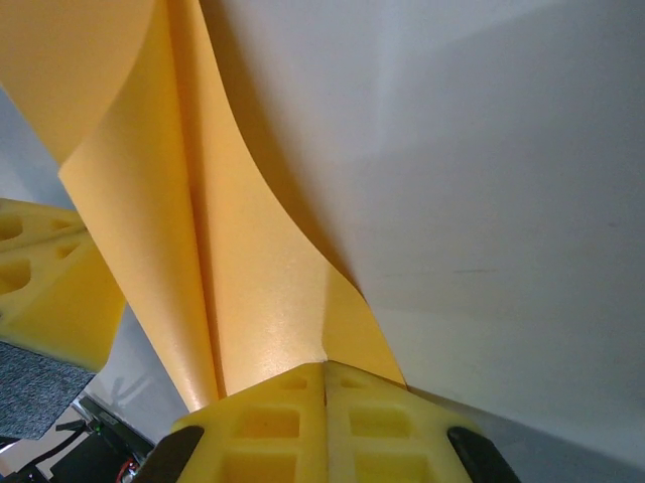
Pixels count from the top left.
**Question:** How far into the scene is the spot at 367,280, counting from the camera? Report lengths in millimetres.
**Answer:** 70

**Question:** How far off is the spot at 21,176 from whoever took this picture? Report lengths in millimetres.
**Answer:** 168

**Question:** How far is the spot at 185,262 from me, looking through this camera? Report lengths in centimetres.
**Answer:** 9.1

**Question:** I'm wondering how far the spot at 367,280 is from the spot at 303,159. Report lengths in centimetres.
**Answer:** 2.4

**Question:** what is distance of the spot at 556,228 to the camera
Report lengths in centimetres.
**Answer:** 4.6

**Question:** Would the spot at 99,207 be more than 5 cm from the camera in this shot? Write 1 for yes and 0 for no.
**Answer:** 1

